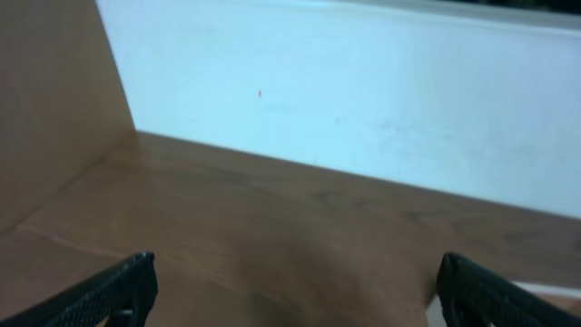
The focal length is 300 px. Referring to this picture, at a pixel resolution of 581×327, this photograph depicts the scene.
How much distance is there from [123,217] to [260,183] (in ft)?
0.92

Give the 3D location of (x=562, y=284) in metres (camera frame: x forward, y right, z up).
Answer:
(0.517, 0.477, -0.213)

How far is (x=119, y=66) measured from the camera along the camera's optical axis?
704mm

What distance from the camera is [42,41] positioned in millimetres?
525

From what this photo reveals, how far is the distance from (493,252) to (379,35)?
0.46m

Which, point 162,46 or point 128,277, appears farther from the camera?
point 162,46

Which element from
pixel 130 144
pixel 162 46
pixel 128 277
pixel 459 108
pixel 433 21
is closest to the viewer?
pixel 128 277

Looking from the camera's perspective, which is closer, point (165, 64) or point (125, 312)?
point (125, 312)

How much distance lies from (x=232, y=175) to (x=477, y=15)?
557 millimetres

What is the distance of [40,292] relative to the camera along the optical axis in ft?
1.46

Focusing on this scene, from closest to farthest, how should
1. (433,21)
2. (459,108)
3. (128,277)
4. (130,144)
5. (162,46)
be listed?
(128,277)
(433,21)
(459,108)
(162,46)
(130,144)

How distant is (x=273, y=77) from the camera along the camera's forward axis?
622 millimetres

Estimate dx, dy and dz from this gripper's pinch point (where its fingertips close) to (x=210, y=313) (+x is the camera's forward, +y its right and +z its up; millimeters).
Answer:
(343, -123, -190)

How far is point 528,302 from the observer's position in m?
0.06

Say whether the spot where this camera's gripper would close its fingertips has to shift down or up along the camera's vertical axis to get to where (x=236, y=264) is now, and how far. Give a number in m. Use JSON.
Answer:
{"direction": "down", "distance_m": 0.139}

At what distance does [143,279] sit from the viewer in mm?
89

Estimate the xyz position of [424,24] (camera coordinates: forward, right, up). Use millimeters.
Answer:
(495, 223, 236)

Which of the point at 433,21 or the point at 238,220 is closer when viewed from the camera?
the point at 433,21

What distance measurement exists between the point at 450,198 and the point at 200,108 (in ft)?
2.06

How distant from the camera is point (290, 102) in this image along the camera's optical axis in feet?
2.12

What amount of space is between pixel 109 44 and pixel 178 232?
0.47 m

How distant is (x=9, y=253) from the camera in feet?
1.61

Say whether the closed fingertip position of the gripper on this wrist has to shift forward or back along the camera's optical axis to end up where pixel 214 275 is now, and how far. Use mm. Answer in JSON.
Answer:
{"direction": "forward", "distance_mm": 391}

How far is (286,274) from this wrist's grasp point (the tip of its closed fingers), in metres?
0.43

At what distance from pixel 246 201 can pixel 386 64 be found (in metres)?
0.39

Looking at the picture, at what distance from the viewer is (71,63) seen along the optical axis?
1.936ft

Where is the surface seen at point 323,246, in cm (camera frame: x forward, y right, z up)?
(54.6, 5.7, -15.2)
